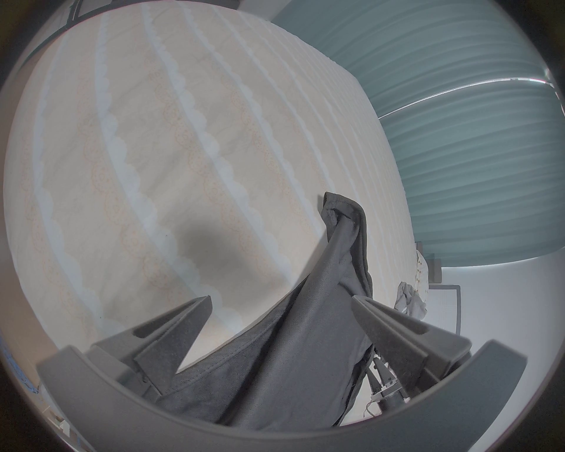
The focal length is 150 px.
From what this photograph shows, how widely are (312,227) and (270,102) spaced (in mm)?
186

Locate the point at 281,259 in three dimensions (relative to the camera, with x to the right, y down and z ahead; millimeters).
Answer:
(-1, 37, 164)

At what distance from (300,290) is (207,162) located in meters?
0.164

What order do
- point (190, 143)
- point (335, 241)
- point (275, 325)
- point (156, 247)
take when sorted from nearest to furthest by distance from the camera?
point (156, 247) < point (190, 143) < point (275, 325) < point (335, 241)

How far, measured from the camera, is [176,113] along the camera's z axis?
104 millimetres

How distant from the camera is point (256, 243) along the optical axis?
147 mm

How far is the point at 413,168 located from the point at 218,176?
5.242 feet

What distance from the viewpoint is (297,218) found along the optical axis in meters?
0.184

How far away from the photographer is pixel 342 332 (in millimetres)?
216

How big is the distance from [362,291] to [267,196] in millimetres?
248

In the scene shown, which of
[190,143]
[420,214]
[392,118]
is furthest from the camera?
[420,214]

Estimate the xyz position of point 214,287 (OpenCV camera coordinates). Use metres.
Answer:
(-0.057, 0.052, 0.117)

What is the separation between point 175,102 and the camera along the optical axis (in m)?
0.102

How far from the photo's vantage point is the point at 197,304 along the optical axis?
76 mm

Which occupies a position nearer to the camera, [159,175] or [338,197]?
[159,175]

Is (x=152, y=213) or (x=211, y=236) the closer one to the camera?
(x=152, y=213)

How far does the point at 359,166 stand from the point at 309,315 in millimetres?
348

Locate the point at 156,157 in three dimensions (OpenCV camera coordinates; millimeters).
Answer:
(-101, -55, 95)

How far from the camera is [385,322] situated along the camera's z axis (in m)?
0.055

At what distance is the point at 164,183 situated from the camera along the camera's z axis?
0.326 feet

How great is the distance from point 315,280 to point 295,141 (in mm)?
185

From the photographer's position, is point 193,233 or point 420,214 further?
point 420,214

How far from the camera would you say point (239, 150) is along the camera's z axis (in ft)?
0.474
